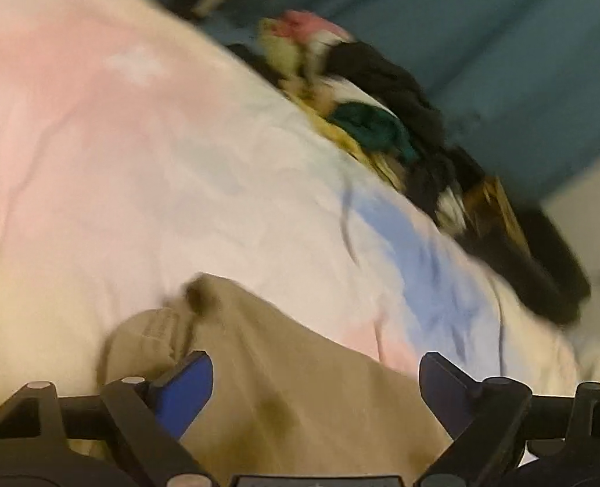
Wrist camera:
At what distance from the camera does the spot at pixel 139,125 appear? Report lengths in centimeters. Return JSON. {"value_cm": 30.1}
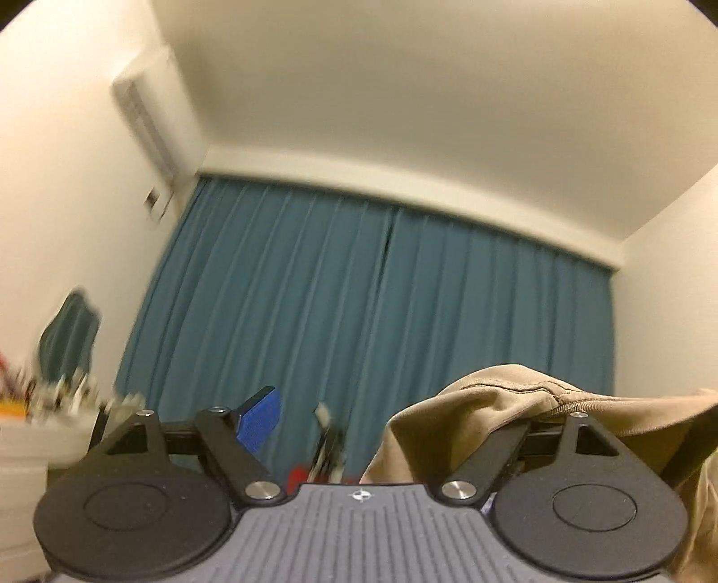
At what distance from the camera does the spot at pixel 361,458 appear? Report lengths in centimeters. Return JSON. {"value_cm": 166.8}
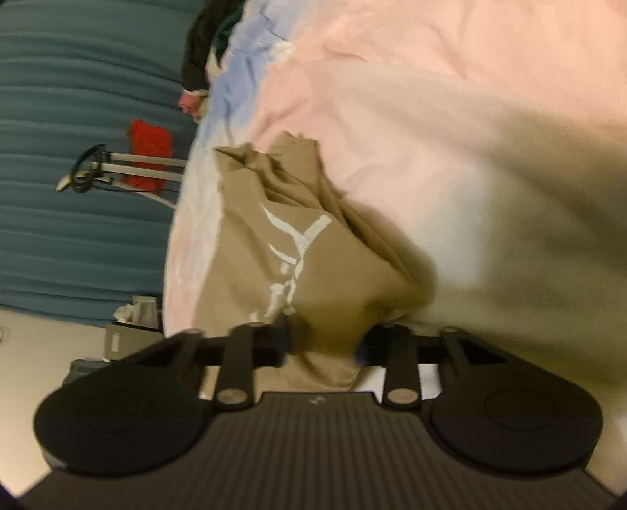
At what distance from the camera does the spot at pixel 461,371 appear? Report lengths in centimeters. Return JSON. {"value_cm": 6.3}
